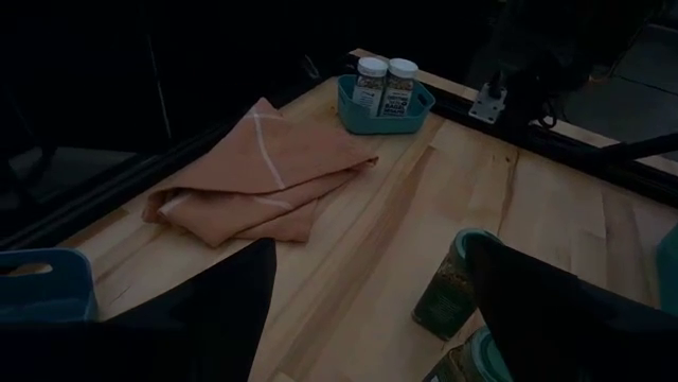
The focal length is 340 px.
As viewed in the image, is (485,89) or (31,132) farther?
(31,132)

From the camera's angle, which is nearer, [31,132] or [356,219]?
[356,219]

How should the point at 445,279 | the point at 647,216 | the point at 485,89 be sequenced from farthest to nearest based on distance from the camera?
the point at 485,89 → the point at 647,216 → the point at 445,279

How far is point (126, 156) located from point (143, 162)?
5.022 feet

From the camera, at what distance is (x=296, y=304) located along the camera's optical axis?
329 millimetres

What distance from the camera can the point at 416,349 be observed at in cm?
31.5

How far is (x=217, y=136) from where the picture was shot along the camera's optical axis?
18.93 inches

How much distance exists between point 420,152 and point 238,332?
20.27 inches

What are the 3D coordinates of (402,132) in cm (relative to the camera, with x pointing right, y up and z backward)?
(10.3, 10.5, -58.2)

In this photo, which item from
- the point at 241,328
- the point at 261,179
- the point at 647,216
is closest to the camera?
the point at 241,328

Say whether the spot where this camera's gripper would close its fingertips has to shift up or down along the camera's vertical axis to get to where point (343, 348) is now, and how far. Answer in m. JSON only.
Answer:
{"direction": "down", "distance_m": 0.119}

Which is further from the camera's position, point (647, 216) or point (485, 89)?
point (485, 89)

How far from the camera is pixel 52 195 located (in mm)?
1443

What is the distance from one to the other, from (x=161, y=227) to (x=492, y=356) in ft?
1.099

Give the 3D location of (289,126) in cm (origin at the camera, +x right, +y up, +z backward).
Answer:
(-7.6, 10.0, -50.9)

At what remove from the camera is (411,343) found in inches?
12.54

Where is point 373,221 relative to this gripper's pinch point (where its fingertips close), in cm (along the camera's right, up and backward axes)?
(3.0, -1.5, -31.9)

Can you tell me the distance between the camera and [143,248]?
34.8 centimetres

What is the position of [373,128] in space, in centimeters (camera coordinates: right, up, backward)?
(5.2, 10.6, -56.1)

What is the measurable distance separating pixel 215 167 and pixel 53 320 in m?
0.212

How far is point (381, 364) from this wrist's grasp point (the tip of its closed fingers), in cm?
23.3

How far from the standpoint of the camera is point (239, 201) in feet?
1.280

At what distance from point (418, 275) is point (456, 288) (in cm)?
10.2

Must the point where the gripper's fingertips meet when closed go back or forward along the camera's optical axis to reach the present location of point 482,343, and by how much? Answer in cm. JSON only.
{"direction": "forward", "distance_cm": 10.2}

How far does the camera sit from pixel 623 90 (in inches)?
141.52

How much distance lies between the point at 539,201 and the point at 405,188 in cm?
21.1

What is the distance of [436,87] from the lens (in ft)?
2.338
